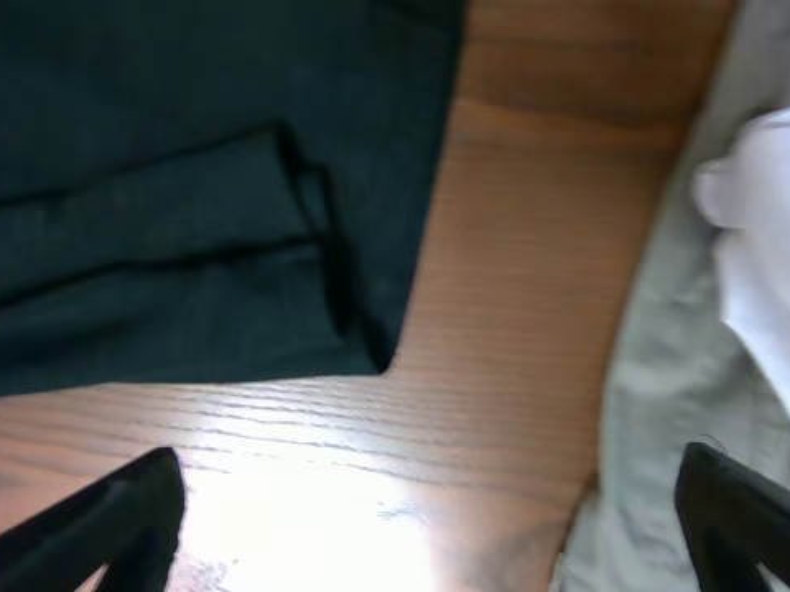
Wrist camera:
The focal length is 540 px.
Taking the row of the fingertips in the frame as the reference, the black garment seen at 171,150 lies above it.
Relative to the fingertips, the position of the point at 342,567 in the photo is lower.
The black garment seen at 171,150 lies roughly 0.219 m from the fingertips.
